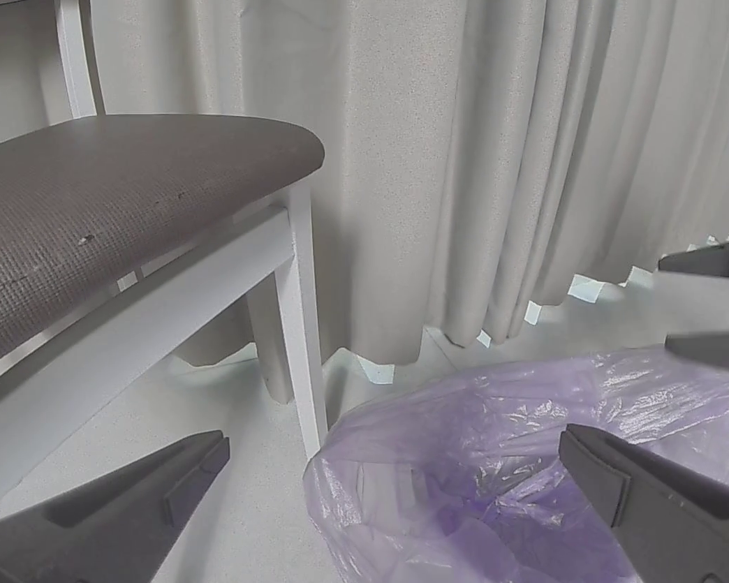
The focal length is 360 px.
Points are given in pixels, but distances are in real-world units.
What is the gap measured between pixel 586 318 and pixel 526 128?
526mm

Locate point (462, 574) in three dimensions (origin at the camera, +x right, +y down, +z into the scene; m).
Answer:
(0.059, 0.182, 0.195)

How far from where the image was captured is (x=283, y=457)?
50.2cm

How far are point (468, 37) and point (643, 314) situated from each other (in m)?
0.780

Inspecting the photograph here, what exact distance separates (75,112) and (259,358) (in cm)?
42.4

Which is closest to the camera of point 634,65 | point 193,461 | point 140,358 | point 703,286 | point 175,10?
point 193,461

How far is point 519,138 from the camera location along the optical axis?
0.433 metres

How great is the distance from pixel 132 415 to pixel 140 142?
504 mm

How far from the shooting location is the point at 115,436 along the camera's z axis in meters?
0.498

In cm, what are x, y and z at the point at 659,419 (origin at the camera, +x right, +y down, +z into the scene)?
(24.1, 11.2, 23.9)

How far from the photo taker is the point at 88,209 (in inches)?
5.02

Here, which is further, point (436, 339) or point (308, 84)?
point (436, 339)

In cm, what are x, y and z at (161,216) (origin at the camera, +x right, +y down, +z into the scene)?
(-8.9, -3.1, 14.4)

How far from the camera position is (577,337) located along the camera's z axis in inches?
27.96

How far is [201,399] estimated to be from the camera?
57.4 cm

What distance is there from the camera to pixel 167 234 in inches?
5.85

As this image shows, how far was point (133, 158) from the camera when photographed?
0.174 meters

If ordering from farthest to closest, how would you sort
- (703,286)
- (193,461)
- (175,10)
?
1. (703,286)
2. (175,10)
3. (193,461)

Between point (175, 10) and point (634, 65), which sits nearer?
point (175, 10)

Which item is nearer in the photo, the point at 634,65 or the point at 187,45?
the point at 187,45

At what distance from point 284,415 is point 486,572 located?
1.374ft

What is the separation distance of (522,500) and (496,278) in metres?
0.361

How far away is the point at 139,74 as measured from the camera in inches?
12.79
